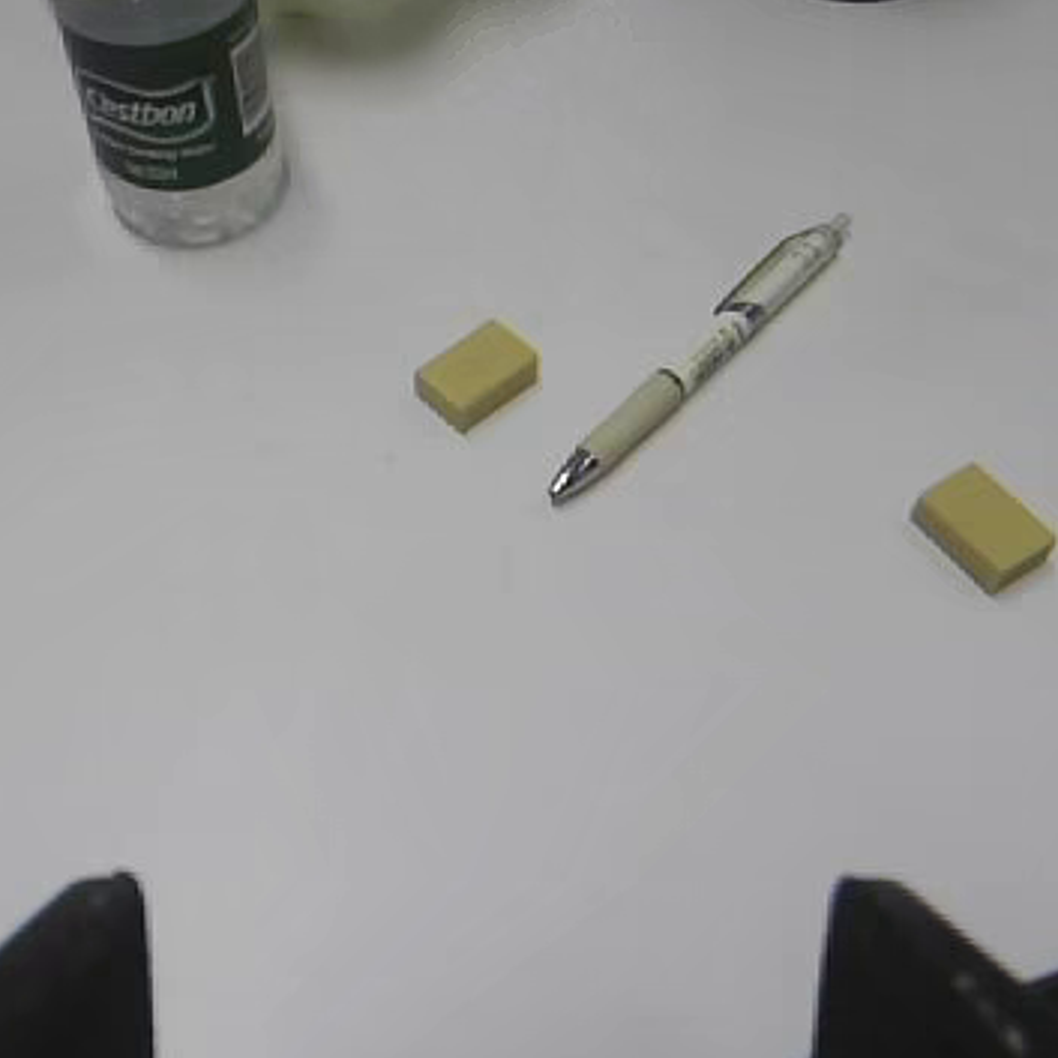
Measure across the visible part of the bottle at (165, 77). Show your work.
Real size ≈ 5.7 cm
Opposite edges: (77, 91), (267, 62)
Apparent size = √((267 − 77)² + (91 − 62)²) = 192 px
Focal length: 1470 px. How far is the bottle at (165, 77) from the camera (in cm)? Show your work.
Depth = focal length × real size / apparent size = 1470 × 5.7 / 192 = 43.6 cm
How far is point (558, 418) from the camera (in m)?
0.439
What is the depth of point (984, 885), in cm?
35.5
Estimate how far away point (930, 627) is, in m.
0.396
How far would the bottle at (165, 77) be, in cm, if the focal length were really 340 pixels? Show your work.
Depth = focal length × real size / apparent size = 340 × 5.7 / 192 = 10.1 cm
